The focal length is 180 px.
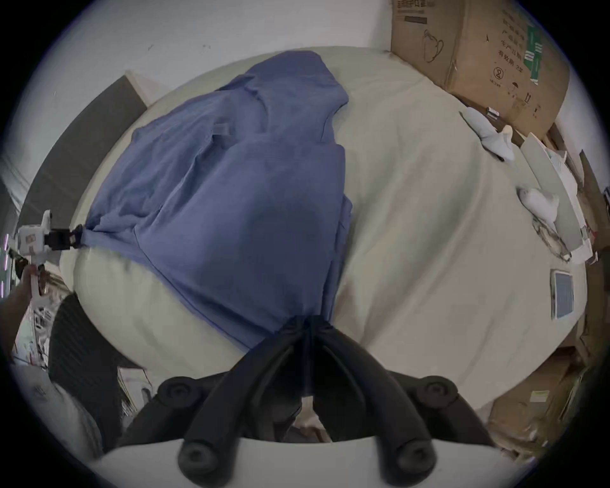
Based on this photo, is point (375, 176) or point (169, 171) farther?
point (169, 171)

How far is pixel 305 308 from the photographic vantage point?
0.122 m

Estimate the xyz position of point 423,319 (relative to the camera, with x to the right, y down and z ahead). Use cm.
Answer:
(8.5, 5.4, 10.4)

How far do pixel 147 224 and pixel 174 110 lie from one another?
0.296 meters

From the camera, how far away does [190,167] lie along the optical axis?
0.594 feet

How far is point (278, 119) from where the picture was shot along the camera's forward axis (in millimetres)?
195

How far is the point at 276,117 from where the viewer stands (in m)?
0.197

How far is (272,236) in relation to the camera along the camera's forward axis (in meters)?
0.140

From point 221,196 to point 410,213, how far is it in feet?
0.565

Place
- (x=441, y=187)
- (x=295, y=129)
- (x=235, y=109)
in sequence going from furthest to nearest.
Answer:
(x=235, y=109) > (x=295, y=129) > (x=441, y=187)

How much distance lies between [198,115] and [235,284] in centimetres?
31.0

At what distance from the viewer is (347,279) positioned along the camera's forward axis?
0.405 feet

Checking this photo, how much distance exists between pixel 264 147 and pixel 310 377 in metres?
0.208

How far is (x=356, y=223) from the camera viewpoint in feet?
0.453

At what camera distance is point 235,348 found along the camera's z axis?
4.69 inches

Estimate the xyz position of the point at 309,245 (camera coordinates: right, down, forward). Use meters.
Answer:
(0.004, 0.001, 0.137)

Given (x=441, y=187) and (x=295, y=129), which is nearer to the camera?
(x=441, y=187)

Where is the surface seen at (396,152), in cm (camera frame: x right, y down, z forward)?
(9.9, -10.0, 16.3)

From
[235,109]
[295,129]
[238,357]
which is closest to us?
[238,357]

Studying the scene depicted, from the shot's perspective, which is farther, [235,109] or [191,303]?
[235,109]

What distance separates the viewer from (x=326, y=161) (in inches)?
6.42

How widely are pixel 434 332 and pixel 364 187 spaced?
0.432 feet

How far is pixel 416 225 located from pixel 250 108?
10.75 inches
